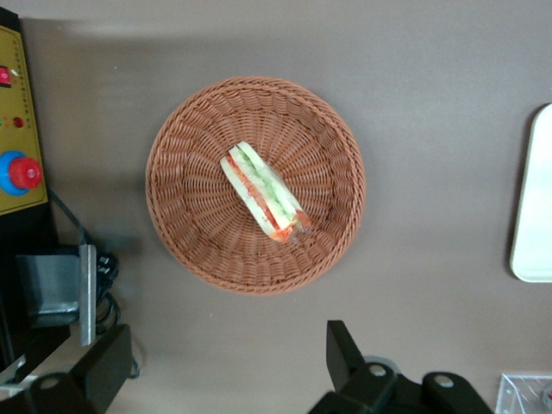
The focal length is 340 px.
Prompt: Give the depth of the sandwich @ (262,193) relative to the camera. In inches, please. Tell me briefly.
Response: The camera is separated from the sandwich @ (262,193) by 15.5 inches.

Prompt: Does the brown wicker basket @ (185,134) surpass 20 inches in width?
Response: No

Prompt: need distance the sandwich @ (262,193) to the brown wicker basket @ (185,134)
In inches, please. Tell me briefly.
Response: The estimated distance from the brown wicker basket @ (185,134) to the sandwich @ (262,193) is 5.8 inches.

